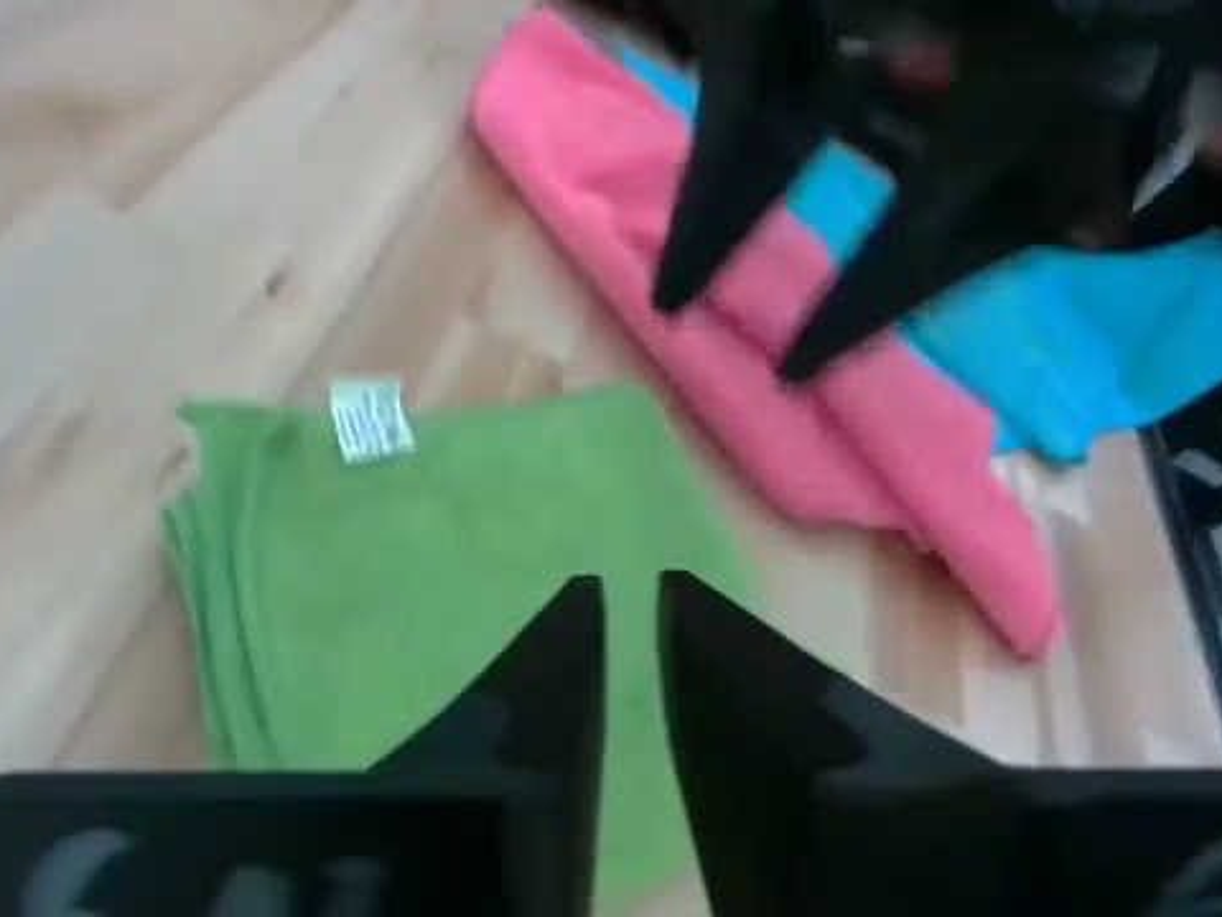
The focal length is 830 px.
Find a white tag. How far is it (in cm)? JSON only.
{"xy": [370, 421], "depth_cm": 24.5}
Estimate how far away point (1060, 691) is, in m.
0.318
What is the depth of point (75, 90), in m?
0.285
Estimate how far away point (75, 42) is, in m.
0.298
